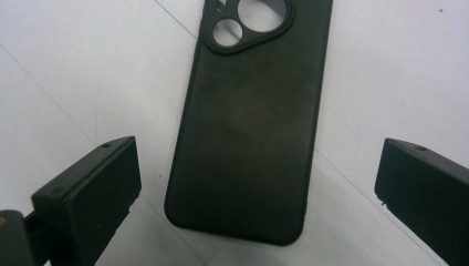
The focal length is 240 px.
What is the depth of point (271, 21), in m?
0.153
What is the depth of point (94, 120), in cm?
14.8
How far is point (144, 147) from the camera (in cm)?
14.6
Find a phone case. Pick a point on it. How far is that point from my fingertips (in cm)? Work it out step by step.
Where the fingertips would meet: pixel (252, 151), depth ≈ 11.2 cm
Phone case: pixel (237, 195), depth ≈ 13.1 cm
Forward = object depth − fingertip depth = 13.1 − 11.2 = 1.9 cm
Right of the fingertips ≈ -0.7 cm
Down from the fingertips ≈ 2.6 cm
Distance = √(forward² + right² + down²) = √(1.9² + (-0.7)² + 2.6²) = 3.3 cm
